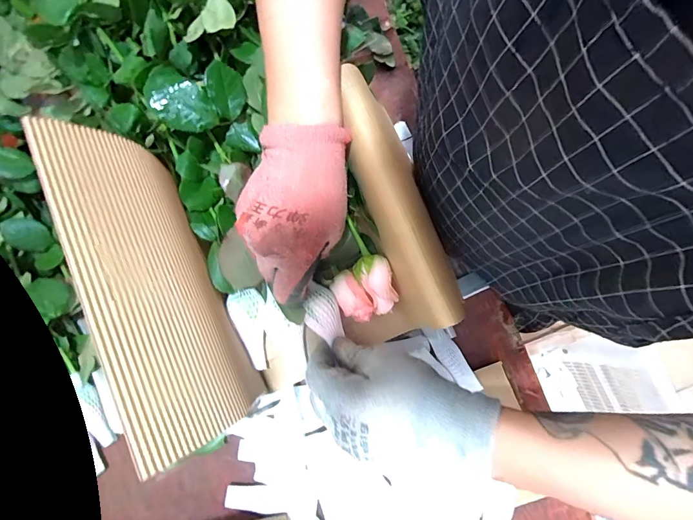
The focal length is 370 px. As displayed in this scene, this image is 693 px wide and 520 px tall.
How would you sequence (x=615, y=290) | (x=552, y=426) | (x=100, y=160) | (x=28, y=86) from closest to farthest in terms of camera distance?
(x=615, y=290), (x=552, y=426), (x=100, y=160), (x=28, y=86)

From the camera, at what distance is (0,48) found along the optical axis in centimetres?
46.7

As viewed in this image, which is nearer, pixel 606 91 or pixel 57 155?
pixel 606 91

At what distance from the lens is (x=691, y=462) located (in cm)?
20.5

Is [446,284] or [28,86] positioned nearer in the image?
[446,284]

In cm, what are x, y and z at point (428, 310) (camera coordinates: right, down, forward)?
(6.1, 3.7, 27.7)

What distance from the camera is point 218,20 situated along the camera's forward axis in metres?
0.31

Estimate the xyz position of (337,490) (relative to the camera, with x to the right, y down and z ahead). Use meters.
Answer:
(-0.009, 0.233, 0.376)

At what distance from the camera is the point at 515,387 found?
0.41 m

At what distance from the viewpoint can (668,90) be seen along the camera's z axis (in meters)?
0.12

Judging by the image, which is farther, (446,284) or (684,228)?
(446,284)

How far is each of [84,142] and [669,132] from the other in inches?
11.97

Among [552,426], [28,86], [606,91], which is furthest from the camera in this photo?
[28,86]

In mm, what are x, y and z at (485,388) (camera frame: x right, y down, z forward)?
(150, 138, 401)

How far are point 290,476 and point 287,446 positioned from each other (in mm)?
29

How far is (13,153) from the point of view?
15.51 inches

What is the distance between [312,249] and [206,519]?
1.083ft

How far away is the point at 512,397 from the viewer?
1.278ft

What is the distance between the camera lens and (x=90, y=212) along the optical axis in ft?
0.81

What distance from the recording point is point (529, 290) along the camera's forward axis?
277mm

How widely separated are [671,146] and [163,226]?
29.6cm

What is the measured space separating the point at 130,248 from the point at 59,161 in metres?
0.07

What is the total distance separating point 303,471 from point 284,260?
24.9 cm
